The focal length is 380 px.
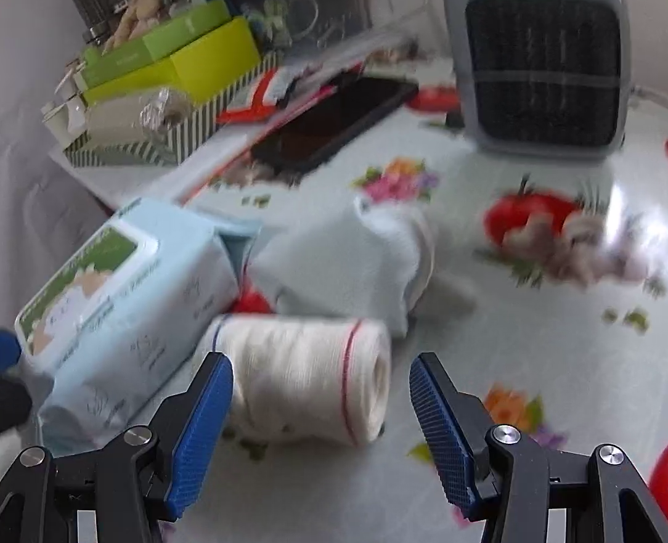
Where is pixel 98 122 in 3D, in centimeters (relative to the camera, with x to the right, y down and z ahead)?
(-27.5, -17.5, 35.7)

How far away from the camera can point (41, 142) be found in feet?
2.243

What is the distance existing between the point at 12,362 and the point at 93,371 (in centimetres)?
4.7

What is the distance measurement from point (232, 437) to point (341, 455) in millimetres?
52

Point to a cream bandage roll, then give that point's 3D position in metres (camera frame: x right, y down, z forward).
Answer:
(315,376), at (-0.006, 0.034, 0.121)

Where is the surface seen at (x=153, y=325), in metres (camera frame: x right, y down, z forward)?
(-0.082, 0.025, 0.157)

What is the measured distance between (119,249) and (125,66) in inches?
13.83

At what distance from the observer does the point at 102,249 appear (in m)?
0.174

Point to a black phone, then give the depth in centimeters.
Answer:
[333, 123], 30.3 centimeters

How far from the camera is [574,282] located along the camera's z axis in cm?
16.0

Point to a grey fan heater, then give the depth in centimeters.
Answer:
[543,61], 16.9 centimeters

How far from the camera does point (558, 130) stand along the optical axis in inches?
7.67

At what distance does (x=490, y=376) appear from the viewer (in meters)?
0.145

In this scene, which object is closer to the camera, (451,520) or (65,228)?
(451,520)

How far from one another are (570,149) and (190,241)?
23.2cm

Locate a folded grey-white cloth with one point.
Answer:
(346, 271)

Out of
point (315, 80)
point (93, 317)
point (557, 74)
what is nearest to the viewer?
point (93, 317)

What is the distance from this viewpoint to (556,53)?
161 millimetres

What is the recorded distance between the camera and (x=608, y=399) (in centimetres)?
12.0

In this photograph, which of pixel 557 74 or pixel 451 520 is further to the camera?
pixel 557 74

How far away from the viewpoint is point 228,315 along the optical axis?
20.0cm
